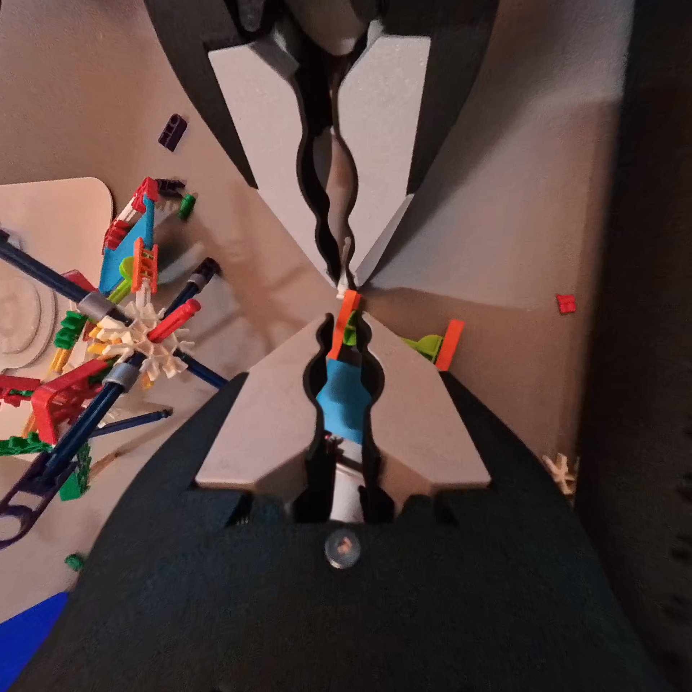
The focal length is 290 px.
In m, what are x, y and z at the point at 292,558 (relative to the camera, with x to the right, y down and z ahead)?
(-0.009, 0.035, 0.048)

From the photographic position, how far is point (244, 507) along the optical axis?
60 millimetres

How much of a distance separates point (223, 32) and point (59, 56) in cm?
31.7

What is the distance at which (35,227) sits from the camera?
242mm

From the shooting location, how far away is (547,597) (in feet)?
0.14

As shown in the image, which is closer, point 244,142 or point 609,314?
point 244,142

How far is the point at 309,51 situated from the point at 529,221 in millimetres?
119

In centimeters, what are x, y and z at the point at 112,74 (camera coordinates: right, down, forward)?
(-18.5, -21.6, 23.0)

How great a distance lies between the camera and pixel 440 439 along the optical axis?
0.238ft

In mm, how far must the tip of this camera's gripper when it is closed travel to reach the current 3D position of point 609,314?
116

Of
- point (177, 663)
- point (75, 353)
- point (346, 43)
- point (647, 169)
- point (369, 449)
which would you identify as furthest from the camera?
point (75, 353)

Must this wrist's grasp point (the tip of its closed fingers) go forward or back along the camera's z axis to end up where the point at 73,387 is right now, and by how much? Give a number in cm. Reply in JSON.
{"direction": "back", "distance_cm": 4.2}

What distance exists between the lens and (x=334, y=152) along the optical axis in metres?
0.17

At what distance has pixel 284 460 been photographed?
0.07 meters

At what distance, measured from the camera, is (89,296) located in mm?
116

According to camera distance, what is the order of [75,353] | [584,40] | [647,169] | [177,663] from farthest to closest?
[75,353] > [584,40] > [647,169] > [177,663]

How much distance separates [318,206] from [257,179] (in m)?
0.03

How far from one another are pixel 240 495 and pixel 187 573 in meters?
0.02

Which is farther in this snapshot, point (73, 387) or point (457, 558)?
point (73, 387)

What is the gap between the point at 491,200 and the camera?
5.86 inches

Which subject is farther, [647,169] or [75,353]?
[75,353]

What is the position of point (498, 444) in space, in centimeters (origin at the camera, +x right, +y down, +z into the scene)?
(3.7, 2.4, 7.1)

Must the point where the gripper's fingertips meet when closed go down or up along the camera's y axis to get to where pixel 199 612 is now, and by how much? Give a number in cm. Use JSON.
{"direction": "down", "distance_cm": 5.4}

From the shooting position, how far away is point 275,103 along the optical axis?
0.09 meters

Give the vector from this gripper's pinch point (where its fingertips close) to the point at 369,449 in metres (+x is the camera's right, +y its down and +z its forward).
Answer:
(0.006, 0.041, -0.079)

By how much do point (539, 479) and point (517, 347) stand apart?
0.308ft

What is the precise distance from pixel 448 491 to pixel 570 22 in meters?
0.22
